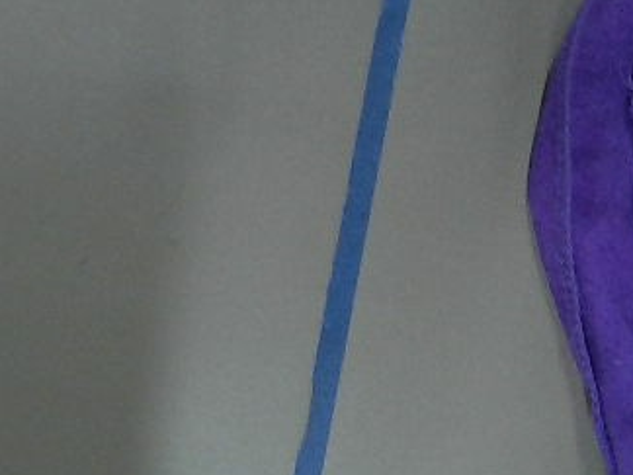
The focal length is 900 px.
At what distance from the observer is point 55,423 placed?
1.055 feet

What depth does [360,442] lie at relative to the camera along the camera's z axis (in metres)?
0.328

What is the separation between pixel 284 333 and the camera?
0.323 meters

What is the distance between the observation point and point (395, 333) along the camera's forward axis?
32.6 cm

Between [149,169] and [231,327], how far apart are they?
0.208ft

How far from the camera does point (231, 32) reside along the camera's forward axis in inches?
12.42

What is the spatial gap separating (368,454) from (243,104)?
0.437 ft

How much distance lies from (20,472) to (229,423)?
0.077 metres

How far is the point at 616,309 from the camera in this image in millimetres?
322

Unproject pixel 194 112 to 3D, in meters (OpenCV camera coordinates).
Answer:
(-0.043, -0.044, 0.317)

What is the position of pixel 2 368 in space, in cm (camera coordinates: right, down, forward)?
(-11.2, 4.7, 31.9)

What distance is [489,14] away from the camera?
32.0 cm

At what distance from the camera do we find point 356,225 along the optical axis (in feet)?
1.057

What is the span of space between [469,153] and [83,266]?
143 mm

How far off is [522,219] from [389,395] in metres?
0.079

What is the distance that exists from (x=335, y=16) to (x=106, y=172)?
9.8cm

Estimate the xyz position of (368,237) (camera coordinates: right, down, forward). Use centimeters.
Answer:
(1.8, 0.0, 32.3)

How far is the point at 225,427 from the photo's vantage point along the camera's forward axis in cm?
32.5
